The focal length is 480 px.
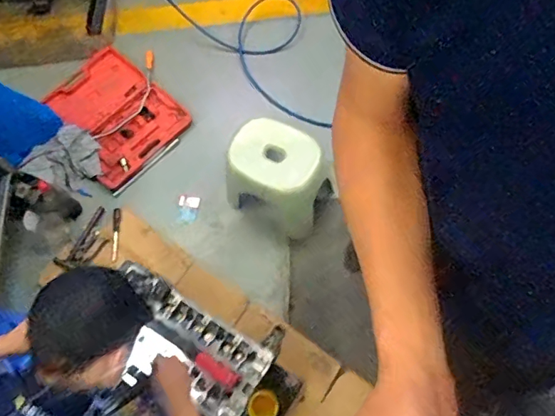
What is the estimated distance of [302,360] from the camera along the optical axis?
1.47 m

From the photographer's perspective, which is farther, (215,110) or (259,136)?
(215,110)

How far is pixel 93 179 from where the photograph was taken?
172.7cm

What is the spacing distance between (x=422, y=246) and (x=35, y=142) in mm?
1601

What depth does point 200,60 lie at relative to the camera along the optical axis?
1.94 m

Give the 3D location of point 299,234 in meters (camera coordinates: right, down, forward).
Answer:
(0.076, 0.089, 1.634)

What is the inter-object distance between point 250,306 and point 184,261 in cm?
28.0

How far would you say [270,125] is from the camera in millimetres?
1488

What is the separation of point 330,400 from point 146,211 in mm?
901

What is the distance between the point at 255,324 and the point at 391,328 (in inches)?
44.68

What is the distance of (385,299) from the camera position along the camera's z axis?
1.404ft

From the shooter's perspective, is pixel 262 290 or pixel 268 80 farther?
pixel 268 80

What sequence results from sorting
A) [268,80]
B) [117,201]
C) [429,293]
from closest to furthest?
[429,293] < [117,201] < [268,80]

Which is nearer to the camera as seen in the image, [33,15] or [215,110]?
[215,110]

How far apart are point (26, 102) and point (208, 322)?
102.9 cm

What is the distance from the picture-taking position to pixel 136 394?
3.480ft

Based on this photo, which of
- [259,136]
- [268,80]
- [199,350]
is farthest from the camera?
[268,80]

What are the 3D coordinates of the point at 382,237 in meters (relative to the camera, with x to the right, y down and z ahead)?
(0.096, 0.027, 0.441)

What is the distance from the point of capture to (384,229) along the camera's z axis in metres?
0.44

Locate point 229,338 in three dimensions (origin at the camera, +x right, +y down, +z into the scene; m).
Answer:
(-0.119, 0.323, 1.185)

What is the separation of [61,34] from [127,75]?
43.3 cm

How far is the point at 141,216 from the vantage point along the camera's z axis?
5.666 ft

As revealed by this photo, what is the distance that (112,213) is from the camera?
1705mm
